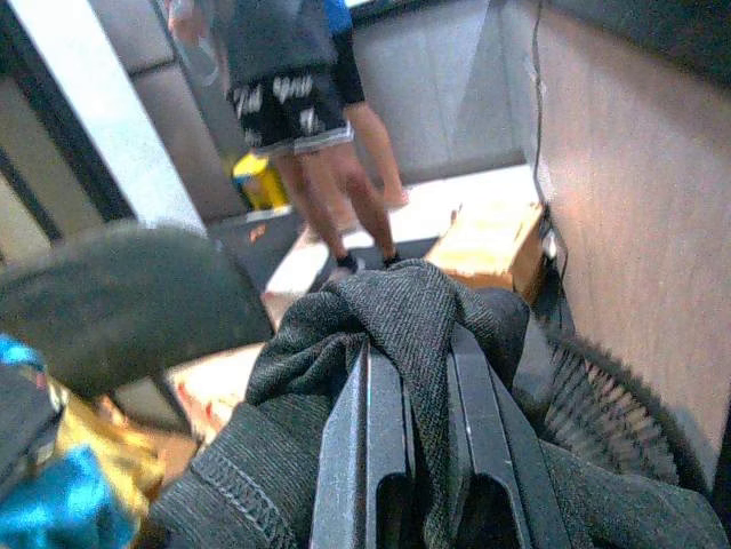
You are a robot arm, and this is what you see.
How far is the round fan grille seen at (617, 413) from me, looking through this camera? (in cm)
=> About 36.1 cm
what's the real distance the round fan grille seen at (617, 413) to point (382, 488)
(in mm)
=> About 363 mm
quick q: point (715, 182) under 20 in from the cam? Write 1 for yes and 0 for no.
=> 1
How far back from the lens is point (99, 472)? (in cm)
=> About 34.0 cm
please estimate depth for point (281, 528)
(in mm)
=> About 85 mm
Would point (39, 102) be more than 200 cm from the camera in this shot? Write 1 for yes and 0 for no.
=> 0
